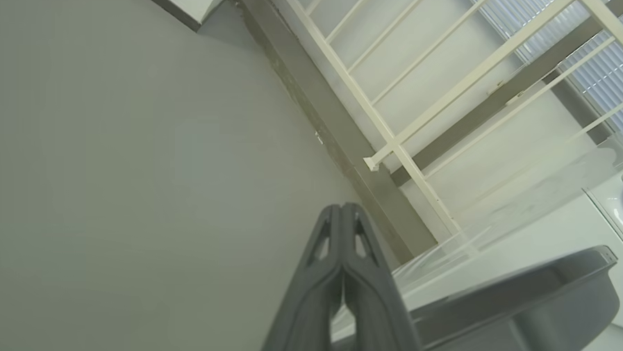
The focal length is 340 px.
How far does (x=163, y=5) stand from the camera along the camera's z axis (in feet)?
3.432

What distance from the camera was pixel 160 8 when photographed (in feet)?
3.528

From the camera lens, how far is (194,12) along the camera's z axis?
3.448 feet

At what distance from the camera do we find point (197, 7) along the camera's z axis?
3.417 ft

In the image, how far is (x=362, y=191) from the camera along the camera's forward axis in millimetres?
1113

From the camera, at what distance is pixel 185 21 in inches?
42.35

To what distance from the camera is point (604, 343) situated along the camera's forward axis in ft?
1.111
